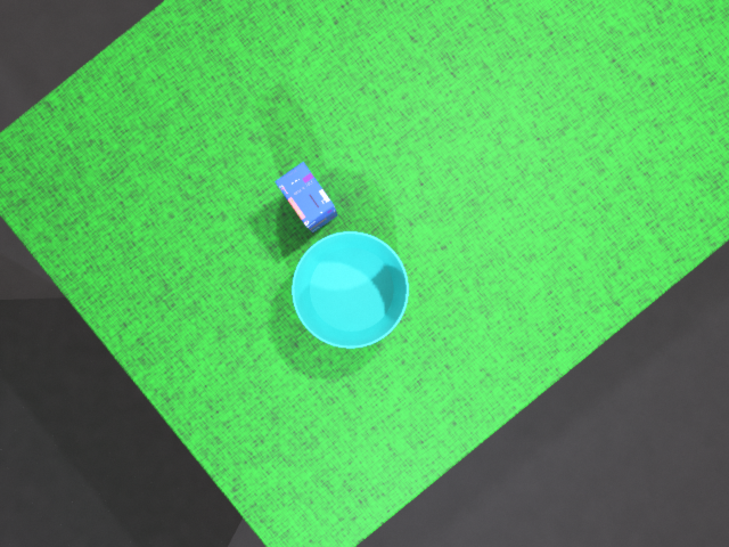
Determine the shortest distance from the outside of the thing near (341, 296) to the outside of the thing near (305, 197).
2 centimetres
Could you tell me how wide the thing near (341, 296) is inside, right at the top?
11 centimetres
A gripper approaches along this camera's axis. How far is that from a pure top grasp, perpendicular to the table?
1°
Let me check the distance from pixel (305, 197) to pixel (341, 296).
13 centimetres
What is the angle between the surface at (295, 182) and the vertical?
90°
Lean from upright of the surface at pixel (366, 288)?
90°
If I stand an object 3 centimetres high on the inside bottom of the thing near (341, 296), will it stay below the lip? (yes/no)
yes
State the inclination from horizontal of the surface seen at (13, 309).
90°
